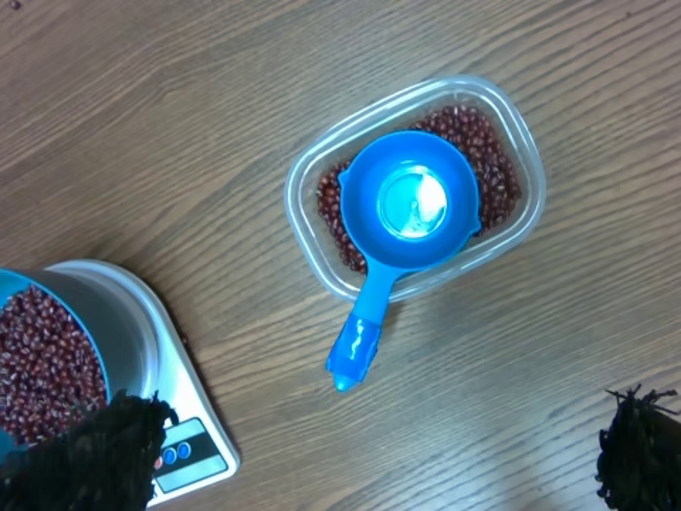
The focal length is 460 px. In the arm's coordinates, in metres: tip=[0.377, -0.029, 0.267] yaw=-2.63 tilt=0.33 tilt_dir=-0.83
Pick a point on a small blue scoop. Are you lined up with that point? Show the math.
Small blue scoop: at (407, 182)
Spot straight below the gripper: (415, 274)
Error right in the picture ~ -0.006 m
Error up in the picture ~ 0.058 m
Picture right, in the arm's axes = (cos(yaw), sin(yaw)) = (cos(-2.63), sin(-2.63)) = (-0.872, -0.490)
Picture up, in the arm's axes = (-sin(yaw), cos(yaw)) = (0.490, -0.872)
Move = error right * picture right + error up * picture up = -0.006 * (-0.872, -0.490) + 0.058 * (0.490, -0.872) = (0.034, -0.048) m
Target = tip + move = (0.377, -0.029) + (0.034, -0.048) = (0.411, -0.077) m
Length of the move = sqrt(0.034**2 + (-0.048)**2) = 0.059 m
Lined up (within 0.02 m)? 0.059 >= 0.02, so no
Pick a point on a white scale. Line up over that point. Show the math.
White scale: at (199, 462)
Spot straight below the gripper: (415, 274)
Error right in the picture ~ -0.183 m
Error up in the picture ~ -0.175 m
Picture right, in the arm's axes = (cos(yaw), sin(yaw)) = (cos(-2.63), sin(-2.63)) = (-0.872, -0.490)
Picture up, in the arm's axes = (-sin(yaw), cos(yaw)) = (0.490, -0.872)
Move = error right * picture right + error up * picture up = -0.183 * (-0.872, -0.490) + (-0.175) * (0.490, -0.872) = (0.074, 0.242) m
Target = tip + move = (0.377, -0.029) + (0.074, 0.242) = (0.451, 0.213) m
Length of the move = sqrt(0.074**2 + 0.242**2) = 0.253 m
Already lined up (within 0.02 m)? 0.253 >= 0.02, so no
